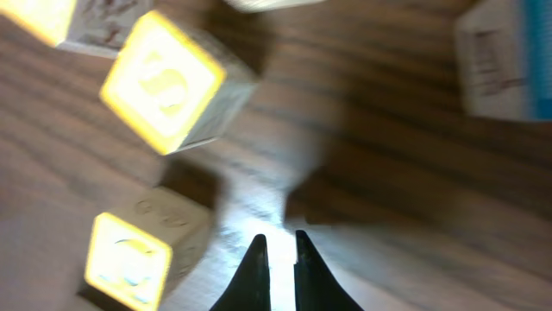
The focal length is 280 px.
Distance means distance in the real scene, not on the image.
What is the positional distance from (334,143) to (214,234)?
0.063 meters

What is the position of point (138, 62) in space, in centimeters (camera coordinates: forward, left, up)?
(8.0, 3.9, 2.6)

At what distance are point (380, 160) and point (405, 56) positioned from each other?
0.112 feet

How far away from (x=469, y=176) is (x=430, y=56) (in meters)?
0.040

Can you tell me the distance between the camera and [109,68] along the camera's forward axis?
11.8cm

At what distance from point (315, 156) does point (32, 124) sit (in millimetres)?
138

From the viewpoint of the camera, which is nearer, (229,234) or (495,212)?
(495,212)

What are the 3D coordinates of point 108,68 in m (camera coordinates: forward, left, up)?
(0.118, 0.070, 0.036)

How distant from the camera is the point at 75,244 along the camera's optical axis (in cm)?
14.2

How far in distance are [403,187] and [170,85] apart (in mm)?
81

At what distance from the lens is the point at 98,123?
125mm

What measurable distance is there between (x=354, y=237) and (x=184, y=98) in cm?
7.6

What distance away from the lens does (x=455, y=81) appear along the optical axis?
8.6cm

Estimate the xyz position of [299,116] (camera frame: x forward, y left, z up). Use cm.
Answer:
(10.1, -0.9, 1.4)

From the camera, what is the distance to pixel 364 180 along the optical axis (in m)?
0.098

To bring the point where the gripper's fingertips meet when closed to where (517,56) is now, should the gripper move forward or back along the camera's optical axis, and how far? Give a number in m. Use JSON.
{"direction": "back", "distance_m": 0.036}

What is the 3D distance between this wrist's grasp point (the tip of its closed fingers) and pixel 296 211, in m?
0.020

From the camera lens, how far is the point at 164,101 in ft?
0.261

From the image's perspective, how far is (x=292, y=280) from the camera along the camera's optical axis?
0.371ft

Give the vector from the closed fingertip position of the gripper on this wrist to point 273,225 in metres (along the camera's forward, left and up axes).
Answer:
(0.016, 0.000, 0.007)

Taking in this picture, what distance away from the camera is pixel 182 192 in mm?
119

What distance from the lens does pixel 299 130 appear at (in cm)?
10.1

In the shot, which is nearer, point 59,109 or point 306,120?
point 306,120

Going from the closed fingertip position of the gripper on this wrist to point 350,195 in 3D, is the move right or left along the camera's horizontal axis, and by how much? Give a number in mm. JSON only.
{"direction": "right", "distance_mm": 28}

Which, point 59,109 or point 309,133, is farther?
point 59,109
